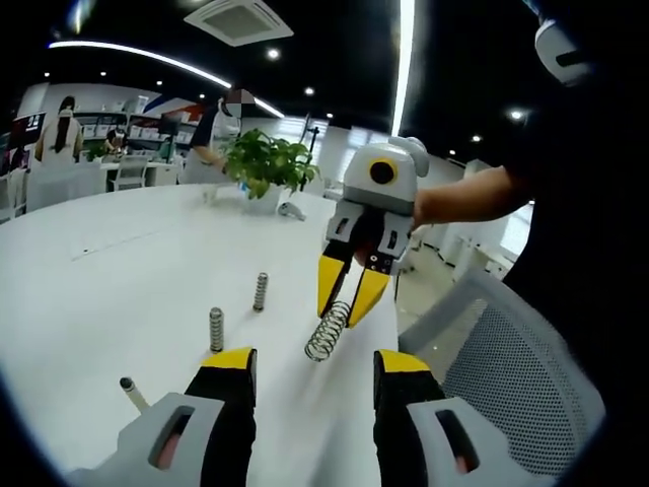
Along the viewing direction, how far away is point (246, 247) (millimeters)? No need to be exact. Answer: 485 mm.
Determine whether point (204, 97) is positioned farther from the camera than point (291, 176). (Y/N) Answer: Y.
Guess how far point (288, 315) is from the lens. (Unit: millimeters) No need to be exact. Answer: 302 mm.
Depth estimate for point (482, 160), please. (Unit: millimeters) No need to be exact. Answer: 3713 mm.
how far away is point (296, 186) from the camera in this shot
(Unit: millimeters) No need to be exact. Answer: 838 mm.
